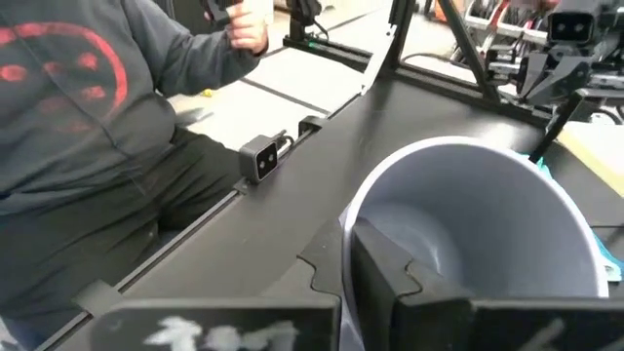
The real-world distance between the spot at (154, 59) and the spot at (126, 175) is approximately 29.2cm.
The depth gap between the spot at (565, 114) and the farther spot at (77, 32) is 29.5cm.
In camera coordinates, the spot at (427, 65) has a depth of 73.1cm.
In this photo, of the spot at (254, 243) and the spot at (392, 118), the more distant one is the spot at (392, 118).
